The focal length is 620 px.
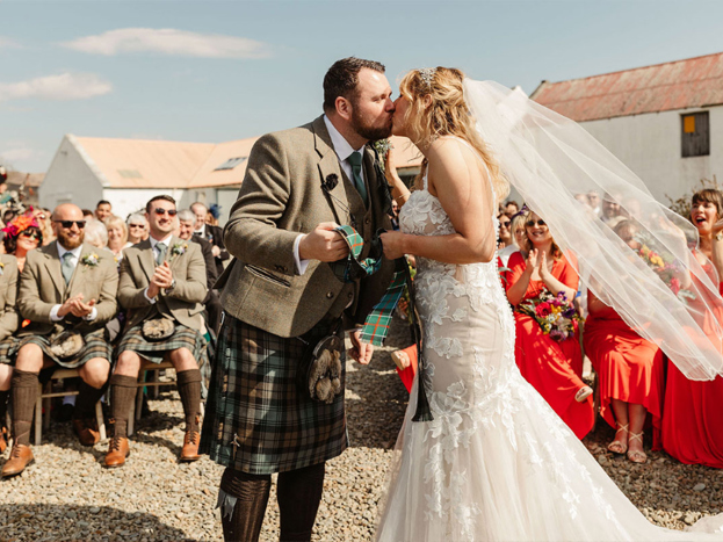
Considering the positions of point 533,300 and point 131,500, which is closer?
point 131,500

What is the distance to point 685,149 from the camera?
2182 cm

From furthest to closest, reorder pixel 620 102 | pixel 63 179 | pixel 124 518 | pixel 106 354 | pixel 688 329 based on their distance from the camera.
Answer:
1. pixel 63 179
2. pixel 620 102
3. pixel 106 354
4. pixel 124 518
5. pixel 688 329

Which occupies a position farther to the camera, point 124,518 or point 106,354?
point 106,354

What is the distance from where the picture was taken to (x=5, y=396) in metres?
4.79

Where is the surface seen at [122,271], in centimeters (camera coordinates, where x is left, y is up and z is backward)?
(201, 0, -525)

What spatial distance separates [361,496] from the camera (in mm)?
3824

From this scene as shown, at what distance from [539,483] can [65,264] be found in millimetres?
4291

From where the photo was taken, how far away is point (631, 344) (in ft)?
15.2

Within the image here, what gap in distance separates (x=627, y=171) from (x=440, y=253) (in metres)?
1.09

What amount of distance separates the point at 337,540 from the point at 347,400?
8.51 ft

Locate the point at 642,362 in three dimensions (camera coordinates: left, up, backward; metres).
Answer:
(-2.09, -0.68, -4.53)

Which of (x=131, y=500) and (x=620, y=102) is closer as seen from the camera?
(x=131, y=500)

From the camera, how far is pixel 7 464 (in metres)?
4.24

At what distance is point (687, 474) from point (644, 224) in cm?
233

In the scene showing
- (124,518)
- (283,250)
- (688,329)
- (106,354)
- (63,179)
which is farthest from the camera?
(63,179)

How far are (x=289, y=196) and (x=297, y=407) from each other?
846mm

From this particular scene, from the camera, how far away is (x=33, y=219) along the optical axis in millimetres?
6214

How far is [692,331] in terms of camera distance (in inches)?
104

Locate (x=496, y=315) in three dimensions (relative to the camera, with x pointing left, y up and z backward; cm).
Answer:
(-53, -17, -243)

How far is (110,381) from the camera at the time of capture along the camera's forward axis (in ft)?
15.7

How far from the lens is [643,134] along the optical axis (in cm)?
2260

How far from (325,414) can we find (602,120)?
2390 centimetres
